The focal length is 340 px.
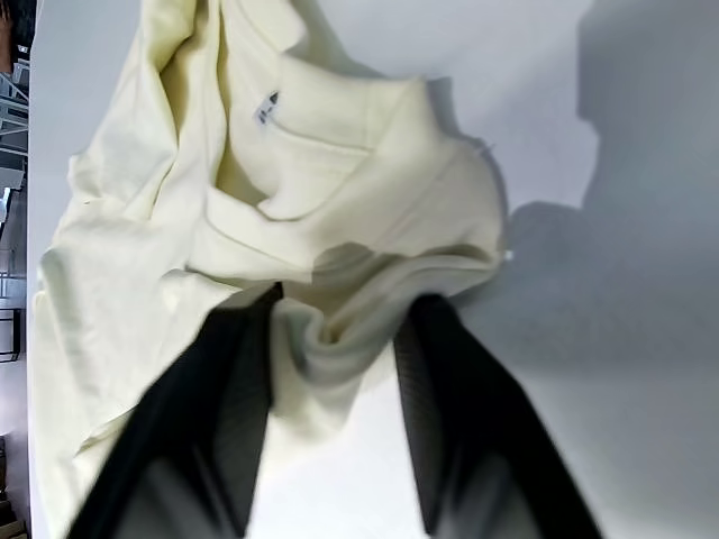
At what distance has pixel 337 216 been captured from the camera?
0.104 m

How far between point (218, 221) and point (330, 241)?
0.064m

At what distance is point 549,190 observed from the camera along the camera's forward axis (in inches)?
3.26

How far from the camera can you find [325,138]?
10.9 cm

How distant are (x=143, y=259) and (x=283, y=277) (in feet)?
0.477

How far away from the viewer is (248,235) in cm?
12.9

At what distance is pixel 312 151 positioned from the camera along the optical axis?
0.364ft

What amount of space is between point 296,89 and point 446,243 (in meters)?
0.074

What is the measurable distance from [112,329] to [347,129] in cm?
23.9

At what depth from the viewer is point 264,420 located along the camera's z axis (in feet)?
0.243

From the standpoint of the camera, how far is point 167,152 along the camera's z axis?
19.1 cm

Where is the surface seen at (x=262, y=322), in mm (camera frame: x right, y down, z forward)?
(-21, 8, 73)

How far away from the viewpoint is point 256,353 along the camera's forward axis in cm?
7.2

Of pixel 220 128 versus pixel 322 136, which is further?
pixel 220 128

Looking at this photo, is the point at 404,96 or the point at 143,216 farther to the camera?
the point at 143,216

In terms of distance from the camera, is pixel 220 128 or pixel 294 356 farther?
pixel 220 128

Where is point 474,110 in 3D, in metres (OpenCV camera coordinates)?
(0.032, -0.049, 0.096)

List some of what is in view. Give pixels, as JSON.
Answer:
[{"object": "shirt", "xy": [336, 336]}]
